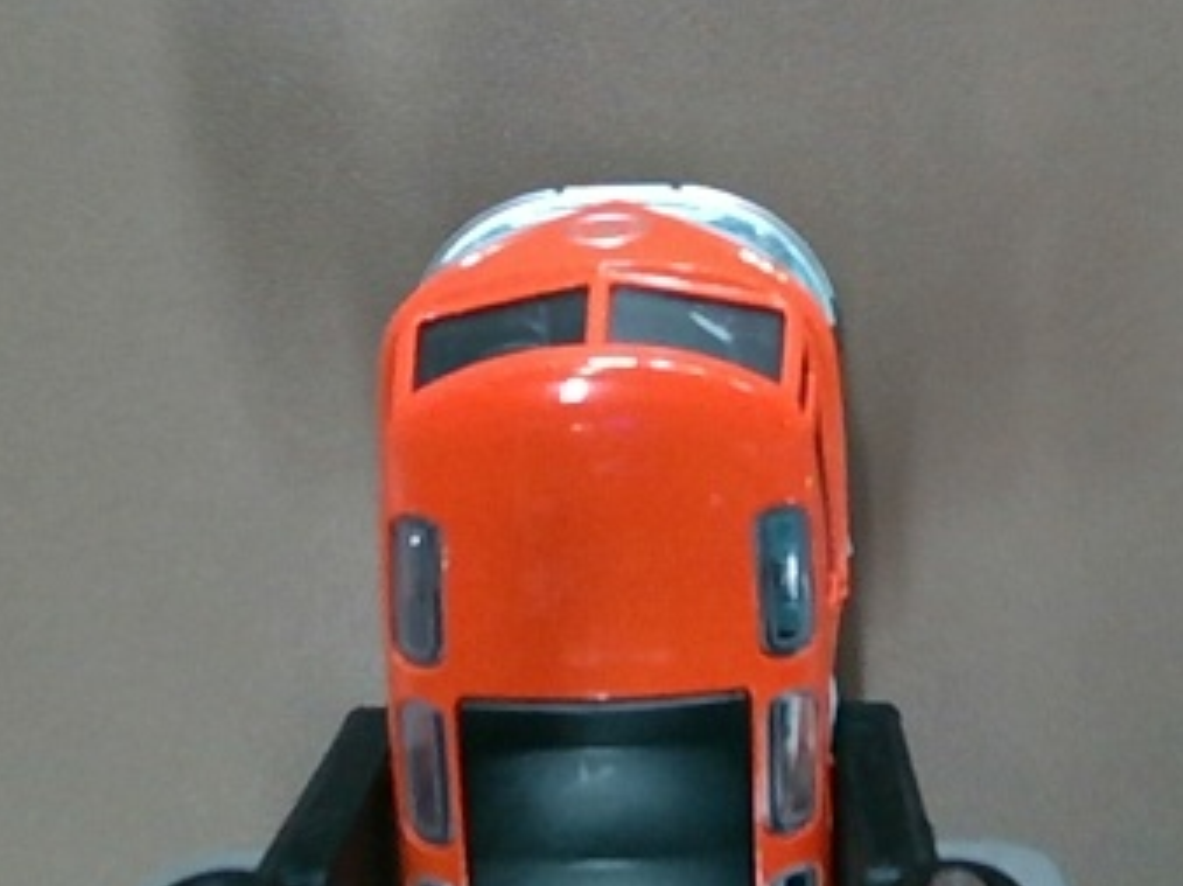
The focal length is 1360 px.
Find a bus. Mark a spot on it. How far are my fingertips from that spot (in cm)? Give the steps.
Where the fingertips would meet: at (625, 777), depth ≈ 16.4 cm
Bus: at (617, 548), depth ≈ 11.8 cm
Forward = object depth − fingertip depth = 11.8 − 16.4 = -4.6 cm
Right of the fingertips ≈ 0.2 cm
Down from the fingertips ≈ -3.8 cm
Total distance = √(forward² + right² + down²) = √((-4.6)² + 0.2² + (-3.8)²) = 6.0 cm
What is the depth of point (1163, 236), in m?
0.161
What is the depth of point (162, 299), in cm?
15.9
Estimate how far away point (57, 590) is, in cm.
16.3
